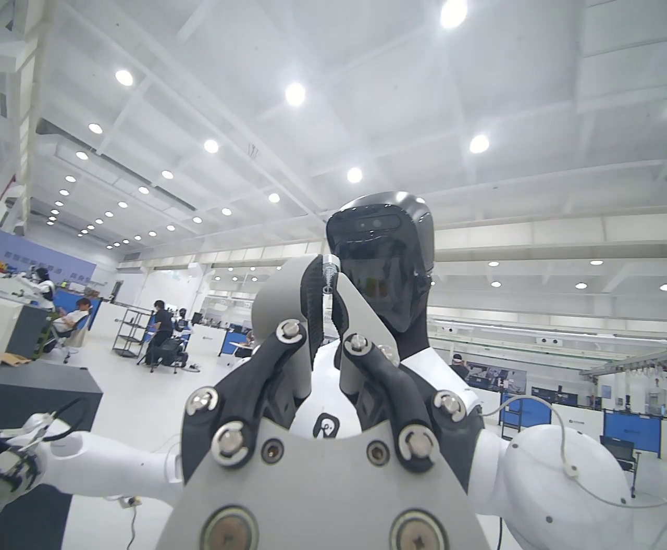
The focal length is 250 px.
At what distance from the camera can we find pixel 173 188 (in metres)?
5.781

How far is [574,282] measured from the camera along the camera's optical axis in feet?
15.808

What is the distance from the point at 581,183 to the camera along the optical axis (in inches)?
133.28

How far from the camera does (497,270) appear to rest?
5.235 m

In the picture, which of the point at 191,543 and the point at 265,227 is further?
the point at 265,227

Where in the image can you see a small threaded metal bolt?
(329, 271)

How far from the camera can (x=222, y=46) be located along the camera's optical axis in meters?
2.880

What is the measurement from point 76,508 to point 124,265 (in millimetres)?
7086

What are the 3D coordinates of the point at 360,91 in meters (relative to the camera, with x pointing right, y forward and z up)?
(0.451, 3.097, 2.388)

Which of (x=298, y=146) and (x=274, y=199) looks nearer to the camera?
(x=298, y=146)

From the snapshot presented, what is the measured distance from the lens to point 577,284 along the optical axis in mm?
4877

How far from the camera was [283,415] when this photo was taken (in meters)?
0.084

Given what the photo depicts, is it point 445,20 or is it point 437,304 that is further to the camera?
point 437,304

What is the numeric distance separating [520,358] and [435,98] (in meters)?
5.771

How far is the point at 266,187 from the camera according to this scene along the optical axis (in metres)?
5.166

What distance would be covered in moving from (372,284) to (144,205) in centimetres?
795.1

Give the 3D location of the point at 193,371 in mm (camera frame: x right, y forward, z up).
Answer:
(-2751, 5103, -1937)

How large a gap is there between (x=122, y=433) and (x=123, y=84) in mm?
4805
